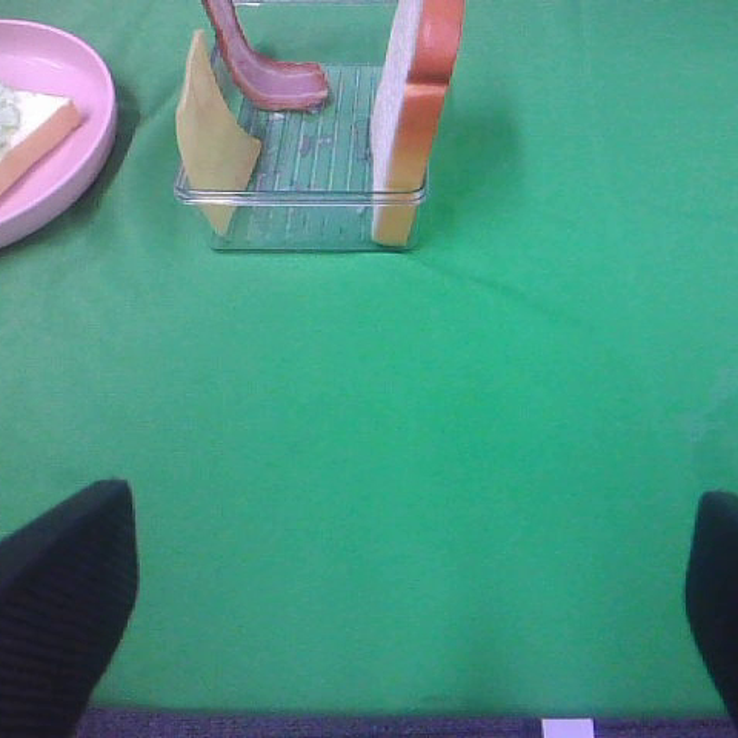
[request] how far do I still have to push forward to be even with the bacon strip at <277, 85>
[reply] About 43.4 centimeters, forward only.
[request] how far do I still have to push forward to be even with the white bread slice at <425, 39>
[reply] About 26.6 centimeters, forward only.
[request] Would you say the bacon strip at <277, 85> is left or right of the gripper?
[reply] The answer is left.
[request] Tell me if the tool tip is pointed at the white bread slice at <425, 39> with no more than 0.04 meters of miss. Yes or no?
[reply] No.
